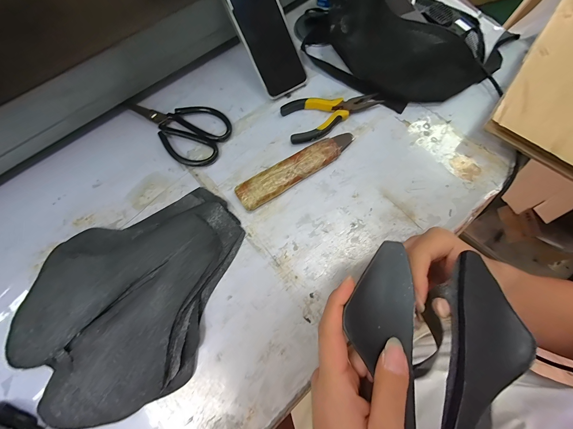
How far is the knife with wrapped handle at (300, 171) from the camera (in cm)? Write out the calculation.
Edges: (239, 201), (351, 134)
Actual size across the view ~ 18.7 cm
Size in pixels = sqrt((351 - 239)**2 + (201 - 134)**2) = 131 px
Focal length ~ 240 px
Distance = focal length * actual size / size in pixels = 240 * 18.7 / 131 = 34.3 cm
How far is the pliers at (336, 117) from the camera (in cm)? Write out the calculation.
Edges: (280, 113), (383, 99)
Actual size across the view ~ 16.4 cm
Size in pixels = sqrt((383 - 280)**2 + (113 - 99)**2) = 104 px
Distance = focal length * actual size / size in pixels = 240 * 16.4 / 104 = 37.8 cm
